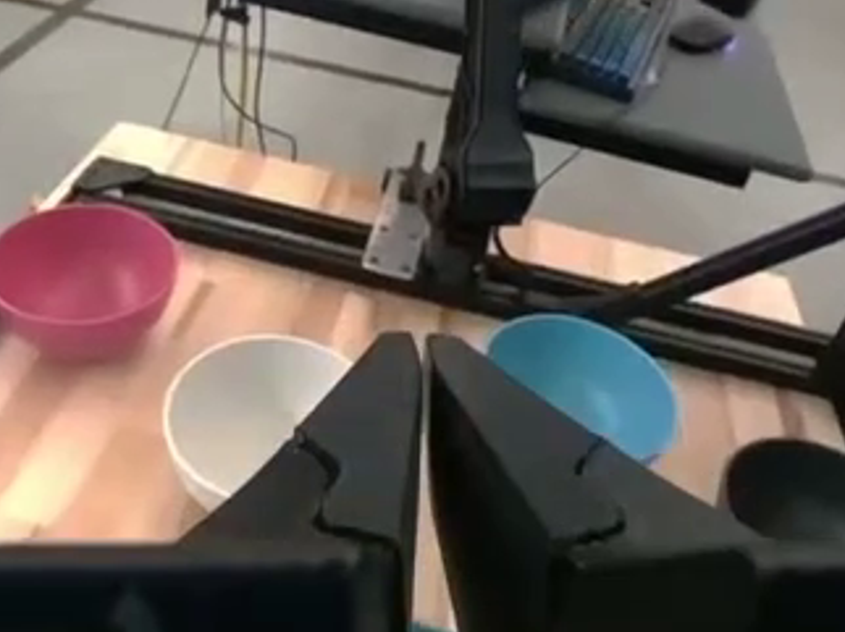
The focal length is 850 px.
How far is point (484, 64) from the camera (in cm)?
69.7
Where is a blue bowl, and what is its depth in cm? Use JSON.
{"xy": [583, 368], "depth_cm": 69.7}
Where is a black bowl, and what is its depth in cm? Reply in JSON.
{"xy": [799, 491], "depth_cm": 61.7}
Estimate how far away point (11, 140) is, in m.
2.477
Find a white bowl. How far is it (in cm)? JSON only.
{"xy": [245, 392], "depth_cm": 62.6}
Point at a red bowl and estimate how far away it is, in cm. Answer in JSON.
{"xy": [82, 263], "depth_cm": 73.3}
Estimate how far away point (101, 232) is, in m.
0.733
